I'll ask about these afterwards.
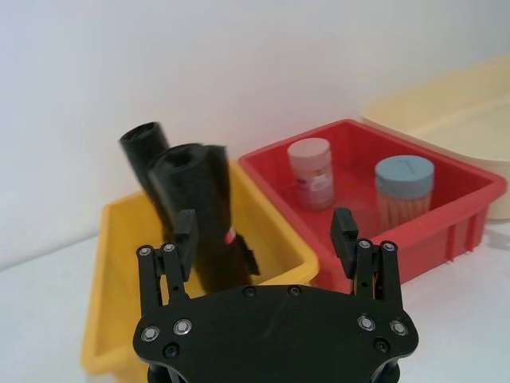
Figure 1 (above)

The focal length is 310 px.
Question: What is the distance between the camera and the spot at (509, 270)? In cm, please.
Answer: Roughly 29.1 cm.

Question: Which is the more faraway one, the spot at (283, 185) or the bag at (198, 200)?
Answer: The spot at (283, 185).

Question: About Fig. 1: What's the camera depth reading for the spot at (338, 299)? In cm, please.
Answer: Roughly 11.5 cm.

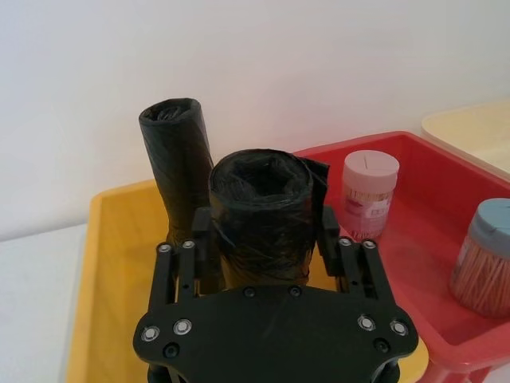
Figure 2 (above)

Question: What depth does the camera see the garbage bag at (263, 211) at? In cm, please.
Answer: Roughly 13.3 cm.

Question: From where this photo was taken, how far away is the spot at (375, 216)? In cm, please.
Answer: Roughly 32.7 cm.

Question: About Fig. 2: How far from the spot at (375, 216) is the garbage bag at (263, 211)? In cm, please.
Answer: Roughly 23.0 cm.

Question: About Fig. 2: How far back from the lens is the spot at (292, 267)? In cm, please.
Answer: Roughly 15.3 cm.

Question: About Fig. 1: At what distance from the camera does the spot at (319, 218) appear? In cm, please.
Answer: Roughly 41.4 cm.

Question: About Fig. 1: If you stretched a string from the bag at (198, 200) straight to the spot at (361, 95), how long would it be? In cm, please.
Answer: Roughly 42.7 cm.

